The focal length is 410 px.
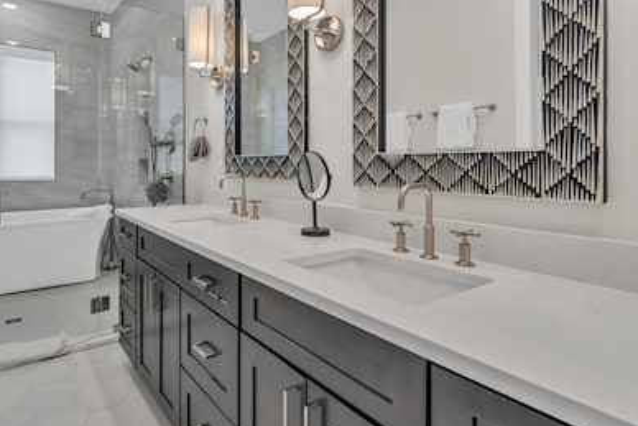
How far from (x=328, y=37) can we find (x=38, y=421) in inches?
80.9

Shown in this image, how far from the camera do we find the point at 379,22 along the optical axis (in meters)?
1.38

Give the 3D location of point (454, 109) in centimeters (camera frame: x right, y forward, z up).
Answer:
(40, 124, 32)

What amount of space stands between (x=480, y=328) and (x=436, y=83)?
2.72ft

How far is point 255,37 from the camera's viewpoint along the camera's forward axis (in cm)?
202

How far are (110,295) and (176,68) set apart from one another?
5.44ft

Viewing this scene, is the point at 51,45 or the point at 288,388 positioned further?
the point at 51,45

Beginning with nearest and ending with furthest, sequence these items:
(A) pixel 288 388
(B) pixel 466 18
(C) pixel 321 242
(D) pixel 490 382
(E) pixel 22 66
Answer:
1. (D) pixel 490 382
2. (A) pixel 288 388
3. (B) pixel 466 18
4. (C) pixel 321 242
5. (E) pixel 22 66

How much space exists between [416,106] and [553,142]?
43 centimetres

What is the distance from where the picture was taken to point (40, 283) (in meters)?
3.26

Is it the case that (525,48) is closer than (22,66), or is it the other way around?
(525,48)

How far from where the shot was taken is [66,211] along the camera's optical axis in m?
3.10

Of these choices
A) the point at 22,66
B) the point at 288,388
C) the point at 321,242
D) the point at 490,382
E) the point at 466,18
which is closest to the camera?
the point at 490,382

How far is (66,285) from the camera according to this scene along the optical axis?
3391mm

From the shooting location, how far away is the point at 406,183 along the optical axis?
1.36m

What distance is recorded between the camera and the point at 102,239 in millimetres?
3349

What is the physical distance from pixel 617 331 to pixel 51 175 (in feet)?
10.8

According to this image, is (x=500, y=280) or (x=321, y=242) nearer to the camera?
(x=500, y=280)

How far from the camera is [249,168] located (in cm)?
215

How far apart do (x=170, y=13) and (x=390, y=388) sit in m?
3.04

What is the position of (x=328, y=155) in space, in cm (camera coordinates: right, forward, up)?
(3, 167, 24)

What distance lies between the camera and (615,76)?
917 millimetres

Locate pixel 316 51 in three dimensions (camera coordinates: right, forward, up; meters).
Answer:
(-0.02, 1.67, 0.68)
